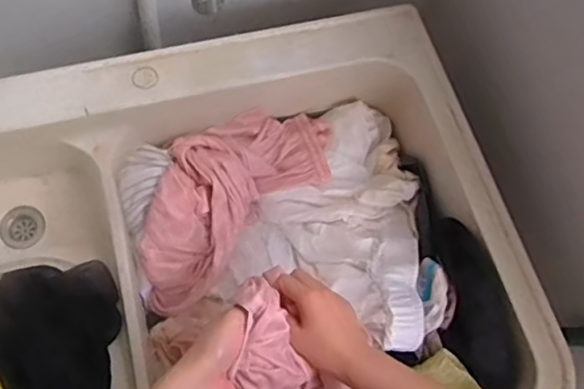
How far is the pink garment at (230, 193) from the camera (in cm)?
84.2
